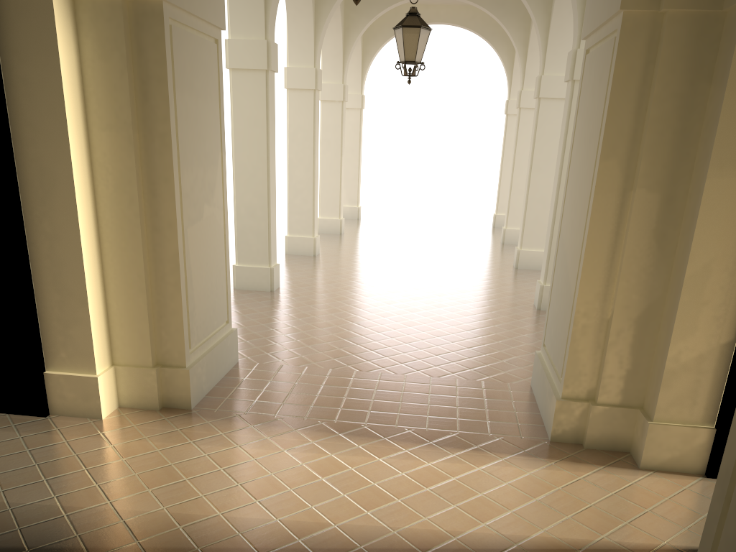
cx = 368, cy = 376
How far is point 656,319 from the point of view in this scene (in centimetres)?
538

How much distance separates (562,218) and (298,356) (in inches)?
138

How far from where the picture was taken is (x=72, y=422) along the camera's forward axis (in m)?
5.88

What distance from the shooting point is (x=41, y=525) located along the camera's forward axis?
435cm

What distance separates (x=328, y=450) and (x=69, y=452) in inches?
86.6

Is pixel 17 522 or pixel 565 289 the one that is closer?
pixel 17 522

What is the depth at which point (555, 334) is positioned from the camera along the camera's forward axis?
20.7 ft

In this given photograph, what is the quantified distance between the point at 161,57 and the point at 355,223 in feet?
51.8

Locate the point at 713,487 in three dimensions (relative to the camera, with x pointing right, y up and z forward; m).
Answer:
(2.87, -0.92, 5.23)

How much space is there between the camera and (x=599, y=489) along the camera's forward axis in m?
5.13

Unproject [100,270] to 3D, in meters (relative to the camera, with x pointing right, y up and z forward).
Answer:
(-2.46, 0.97, 5.80)

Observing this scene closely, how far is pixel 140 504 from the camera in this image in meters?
4.64

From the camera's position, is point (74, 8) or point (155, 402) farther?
point (155, 402)

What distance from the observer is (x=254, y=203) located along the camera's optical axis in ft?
35.2

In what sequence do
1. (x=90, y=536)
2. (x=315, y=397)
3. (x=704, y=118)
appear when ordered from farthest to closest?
1. (x=315, y=397)
2. (x=704, y=118)
3. (x=90, y=536)

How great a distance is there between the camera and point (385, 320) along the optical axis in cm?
968

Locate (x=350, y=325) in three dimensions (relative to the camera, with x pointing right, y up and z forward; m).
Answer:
(-0.26, 0.75, 9.33)

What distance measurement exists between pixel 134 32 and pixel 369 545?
4.51 m

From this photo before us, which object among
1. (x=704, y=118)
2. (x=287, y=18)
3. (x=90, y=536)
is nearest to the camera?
(x=90, y=536)

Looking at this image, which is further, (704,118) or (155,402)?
(155,402)

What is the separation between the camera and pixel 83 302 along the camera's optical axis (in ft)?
18.5

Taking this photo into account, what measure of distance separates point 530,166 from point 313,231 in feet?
16.5

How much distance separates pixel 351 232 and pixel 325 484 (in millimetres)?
14708
